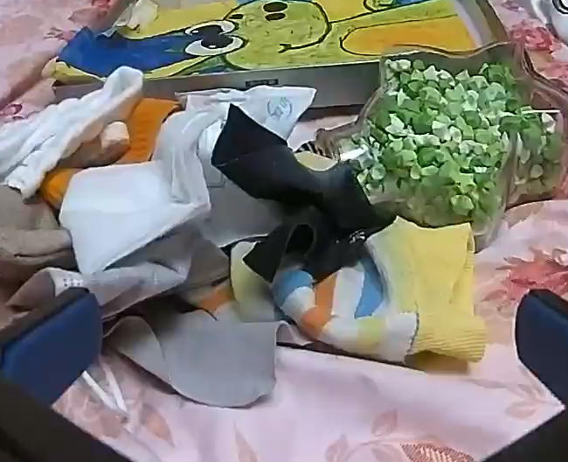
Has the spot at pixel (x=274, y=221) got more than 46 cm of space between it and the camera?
No

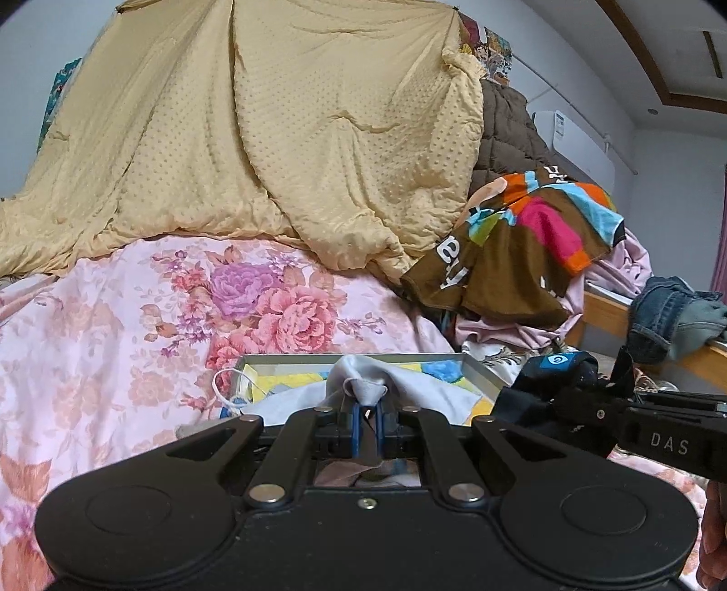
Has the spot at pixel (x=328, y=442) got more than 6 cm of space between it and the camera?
Yes

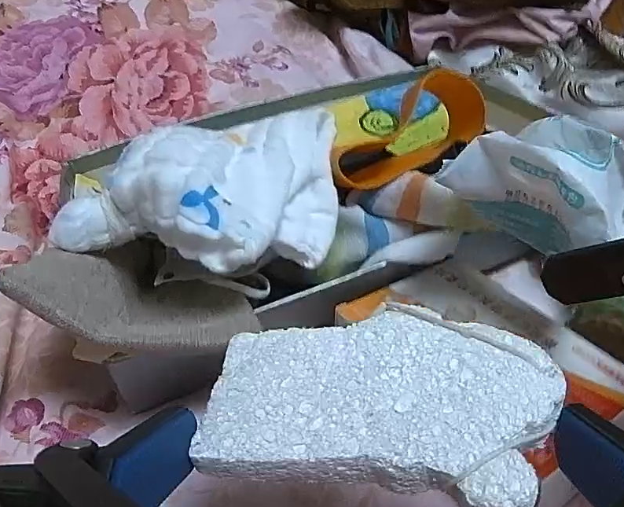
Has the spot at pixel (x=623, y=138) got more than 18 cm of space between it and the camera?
Yes

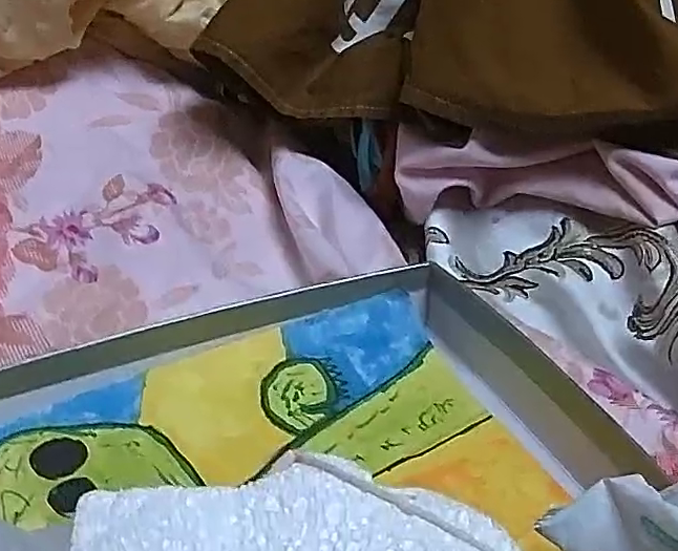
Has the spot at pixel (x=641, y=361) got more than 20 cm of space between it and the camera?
Yes

